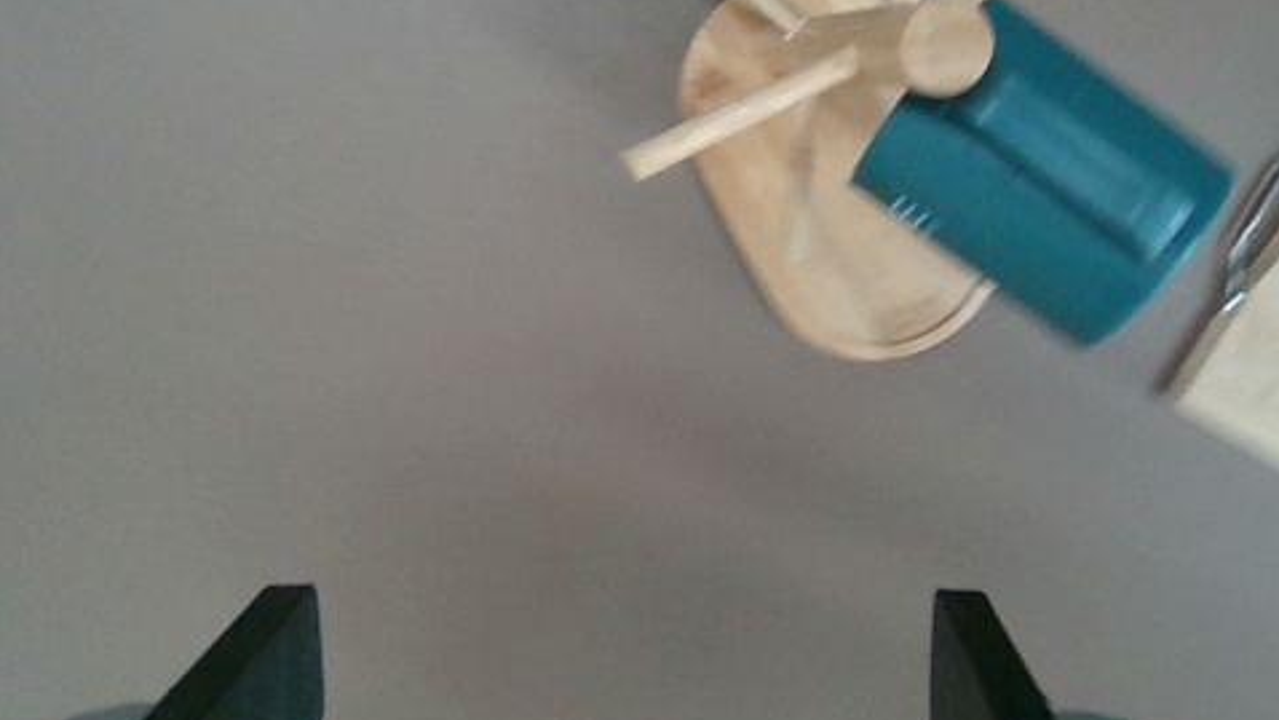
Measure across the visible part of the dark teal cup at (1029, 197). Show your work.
True size ≈ 7.2 cm
Edge pixels: (977, 268), (1114, 84)
Size in pixels = √((1114 - 977)² + (268 - 84)²) = 229 px
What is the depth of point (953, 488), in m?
0.605
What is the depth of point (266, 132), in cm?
53.3
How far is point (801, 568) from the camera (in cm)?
60.7
